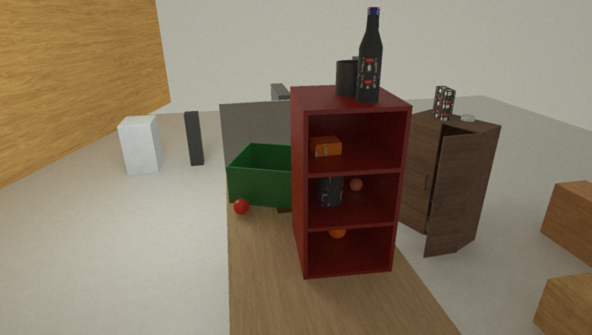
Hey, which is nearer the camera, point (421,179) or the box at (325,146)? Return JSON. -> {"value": "box at (325,146)"}
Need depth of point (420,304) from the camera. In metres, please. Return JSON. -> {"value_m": 1.00}
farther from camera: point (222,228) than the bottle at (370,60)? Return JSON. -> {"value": true}
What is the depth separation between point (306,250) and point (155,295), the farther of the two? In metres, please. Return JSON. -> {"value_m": 1.08}
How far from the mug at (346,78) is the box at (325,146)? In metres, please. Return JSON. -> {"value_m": 0.20}
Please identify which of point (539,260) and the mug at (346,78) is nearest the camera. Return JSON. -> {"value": "mug at (346,78)"}
